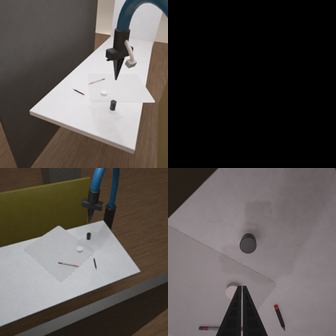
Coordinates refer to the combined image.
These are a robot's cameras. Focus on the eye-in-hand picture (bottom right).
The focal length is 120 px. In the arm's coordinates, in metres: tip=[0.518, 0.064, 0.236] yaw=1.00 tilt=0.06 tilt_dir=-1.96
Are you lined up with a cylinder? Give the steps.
Cylinder: at (248, 243)
Where the gripper would land: (246, 247)
Offset right in the picture ≈ 0.003 m
Offset up in the picture ≈ 0.019 m
Picture right, in the arm's axes = (cos(yaw), sin(yaw)) = (cos(1.00), sin(1.00)) = (0.540, 0.841)
Picture up, in the arm's axes = (-sin(yaw), cos(yaw)) = (-0.841, 0.540)
Move = offset right × picture right + offset up × picture up = 0.003 × (0.540, 0.841) + 0.019 × (-0.841, 0.540) = (-0.014, 0.013) m
New position = tip + move = (0.518, 0.064) + (-0.014, 0.013) = (0.504, 0.077) m
Distance to move = √((-0.014)² + 0.013²) = 0.019 m
Lined up (within 0.02 m)? 0.019 < 0.02, so yes
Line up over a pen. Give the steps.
Pen: at (279, 316)
Where the gripper would land: (246, 247)
Offset right in the picture ≈ 0.088 m
Offset up in the picture ≈ -0.175 m
Picture right, in the arm's axes = (cos(yaw), sin(yaw)) = (cos(1.00), sin(1.00)) = (0.540, 0.841)
Picture up, in the arm's axes = (-sin(yaw), cos(yaw)) = (-0.841, 0.540)
Move = offset right × picture right + offset up × picture up = 0.088 × (0.540, 0.841) + (-0.175) × (-0.841, 0.540) = (0.195, -0.020) m
New position = tip + move = (0.518, 0.064) + (0.195, -0.020) = (0.713, 0.044) m
Distance to move = √(0.195² + (-0.020)²) = 0.196 m
Lined up to begin with (within 0.02 m)? 0.196 ≥ 0.02, so no
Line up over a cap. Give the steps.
Cap: at (231, 289)
Where the gripper would land: (246, 247)
Offset right in the picture ≈ -0.032 m
Offset up in the picture ≈ -0.096 m
Picture right, in the arm's axes = (cos(yaw), sin(yaw)) = (cos(1.00), sin(1.00)) = (0.540, 0.841)
Picture up, in the arm's axes = (-sin(yaw), cos(yaw)) = (-0.841, 0.540)
Move = offset right × picture right + offset up × picture up = -0.032 × (0.540, 0.841) + (-0.096) × (-0.841, 0.540) = (0.063, -0.079) m
New position = tip + move = (0.518, 0.064) + (0.063, -0.079) = (0.581, -0.015) m
Distance to move = √(0.063² + (-0.079)²) = 0.101 m
Lined up to begin with (within 0.02 m)? 0.101 ≥ 0.02, so no
